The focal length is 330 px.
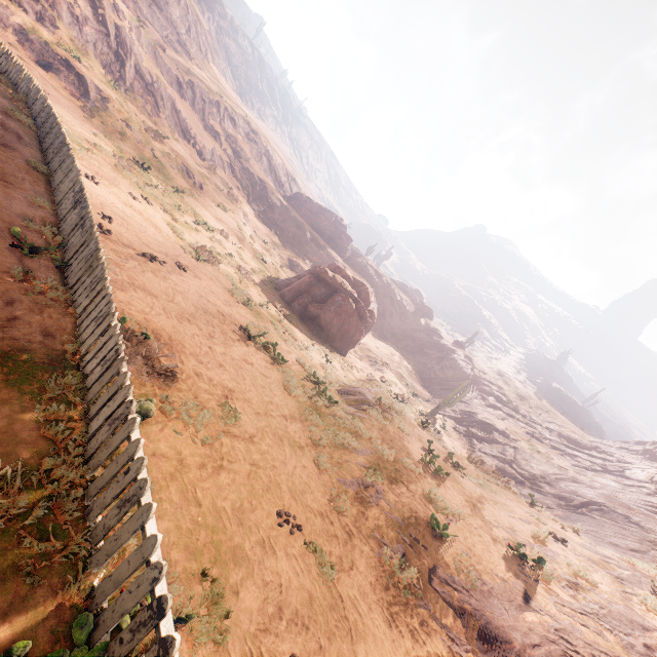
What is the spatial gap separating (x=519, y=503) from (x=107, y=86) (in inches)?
1410

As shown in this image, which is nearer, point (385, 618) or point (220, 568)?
point (220, 568)

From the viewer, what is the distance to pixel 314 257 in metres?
47.5

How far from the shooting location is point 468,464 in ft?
48.5

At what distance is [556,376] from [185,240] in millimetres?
85820

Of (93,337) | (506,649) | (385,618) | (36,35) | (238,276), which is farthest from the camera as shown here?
(36,35)

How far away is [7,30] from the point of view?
19422 millimetres

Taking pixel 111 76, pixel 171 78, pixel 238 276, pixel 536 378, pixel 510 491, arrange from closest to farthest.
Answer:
pixel 510 491, pixel 238 276, pixel 111 76, pixel 171 78, pixel 536 378

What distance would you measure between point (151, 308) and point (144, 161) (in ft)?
66.4

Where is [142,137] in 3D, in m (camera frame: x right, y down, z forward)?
(-13.63, -14.01, 24.03)

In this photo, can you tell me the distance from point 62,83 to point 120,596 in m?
29.2

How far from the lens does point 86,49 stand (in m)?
24.3

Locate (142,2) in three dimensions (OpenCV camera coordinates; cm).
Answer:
(-2581, -4514, 4550)

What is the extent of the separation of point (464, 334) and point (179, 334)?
2942 inches

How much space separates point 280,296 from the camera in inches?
952

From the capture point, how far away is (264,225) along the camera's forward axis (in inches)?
1715

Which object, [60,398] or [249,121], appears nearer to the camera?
[60,398]

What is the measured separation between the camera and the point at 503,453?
3138 cm

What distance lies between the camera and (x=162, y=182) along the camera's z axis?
22422 millimetres

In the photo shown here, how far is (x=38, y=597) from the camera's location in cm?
262

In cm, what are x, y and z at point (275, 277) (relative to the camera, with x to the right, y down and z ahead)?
(-476, -457, 2955)

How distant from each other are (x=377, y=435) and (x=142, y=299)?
26.1 ft

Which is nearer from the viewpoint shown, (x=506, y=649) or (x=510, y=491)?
(x=506, y=649)
